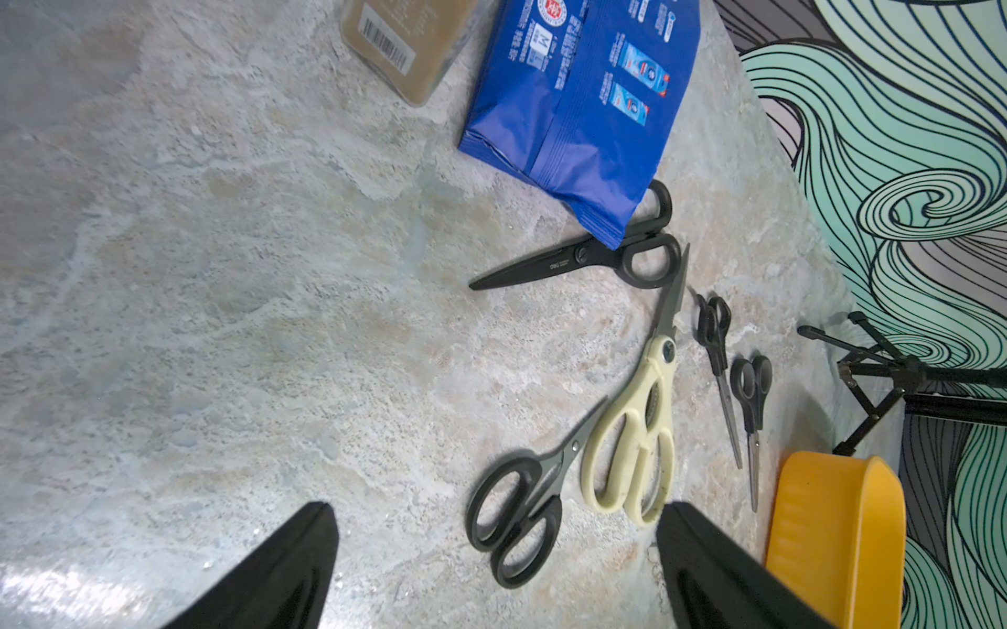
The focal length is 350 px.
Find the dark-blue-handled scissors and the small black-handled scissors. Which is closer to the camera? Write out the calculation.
Dark-blue-handled scissors: at (533, 505), depth ≈ 19.6 cm
Small black-handled scissors: at (750, 374), depth ≈ 32.7 cm
Comparison: 19.6 < 32.7
Closer: dark-blue-handled scissors
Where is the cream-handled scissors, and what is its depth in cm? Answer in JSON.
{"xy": [645, 400], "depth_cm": 23.9}
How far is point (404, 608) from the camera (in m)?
0.161
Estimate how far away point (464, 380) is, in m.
0.180
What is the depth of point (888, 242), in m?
0.472
